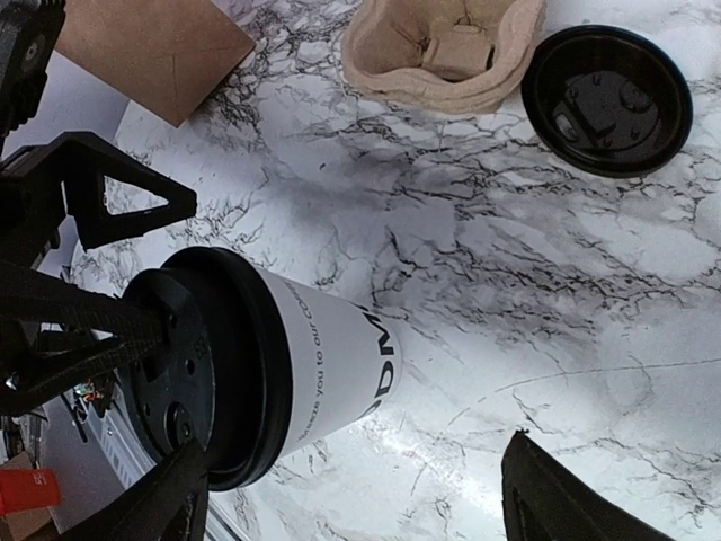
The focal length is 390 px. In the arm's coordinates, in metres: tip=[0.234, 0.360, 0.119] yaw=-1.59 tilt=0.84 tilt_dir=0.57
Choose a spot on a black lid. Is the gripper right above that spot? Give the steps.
Black lid: pixel (606, 100)
Going straight down, the gripper lands at: (467, 406)
Gap right in the picture: about 0.095 m
Gap up in the picture: about 0.149 m
Picture right, in the arm's axes = (cos(yaw), sin(yaw)) = (cos(-1.59), sin(-1.59)) = (-0.019, -1.000)
Picture up, in the arm's axes = (-sin(yaw), cos(yaw)) = (1.000, -0.019)
Move = gap right * picture right + gap up * picture up = 0.095 * (-0.019, -1.000) + 0.149 * (1.000, -0.019) = (0.147, -0.098) m
Target = tip + move = (0.234, 0.360) + (0.147, -0.098) = (0.381, 0.262) m
Length of the move = sqrt(0.147^2 + (-0.098)^2) = 0.177 m
Lined up (within 0.02 m)? 0.177 >= 0.02, so no
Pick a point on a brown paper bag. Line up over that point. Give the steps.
Brown paper bag: pixel (163, 53)
Going straight down, the gripper lands at: (467, 406)
Gap right in the picture: about -0.216 m
Gap up in the picture: about 0.287 m
Picture right, in the arm's axes = (cos(yaw), sin(yaw)) = (cos(-1.59), sin(-1.59)) = (-0.019, -1.000)
Picture up, in the arm's axes = (-sin(yaw), cos(yaw)) = (1.000, -0.019)
Move = gap right * picture right + gap up * picture up = -0.216 * (-0.019, -1.000) + 0.287 * (1.000, -0.019) = (0.291, 0.211) m
Target = tip + move = (0.234, 0.360) + (0.291, 0.211) = (0.525, 0.571) m
Length of the move = sqrt(0.291^2 + 0.211^2) = 0.359 m
Lined up already (within 0.02 m)? 0.359 >= 0.02, so no
